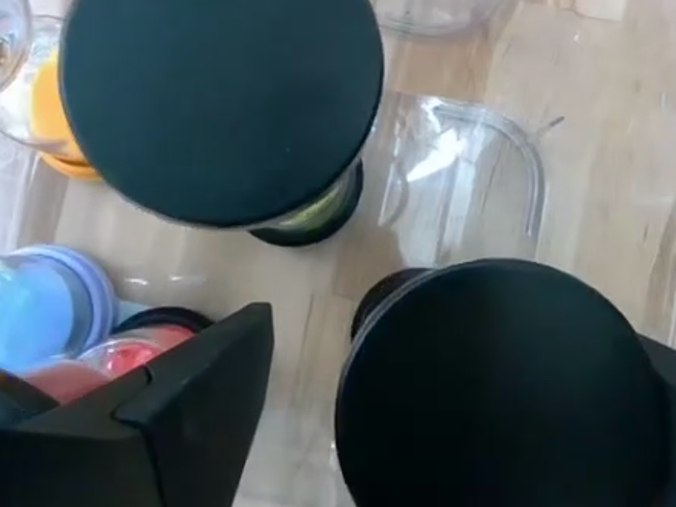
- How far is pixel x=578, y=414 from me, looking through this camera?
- 6.6 centimetres
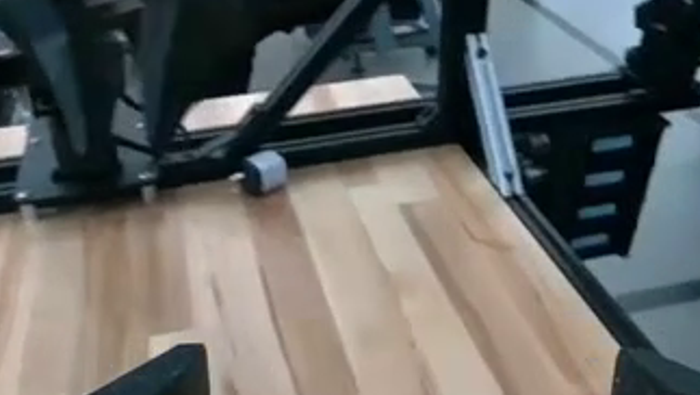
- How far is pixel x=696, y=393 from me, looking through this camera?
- 8.5 centimetres
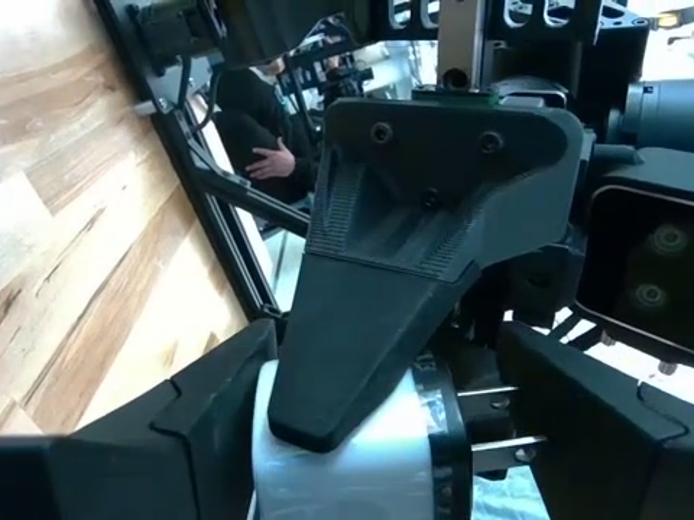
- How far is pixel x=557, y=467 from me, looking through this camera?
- 7.8 centimetres
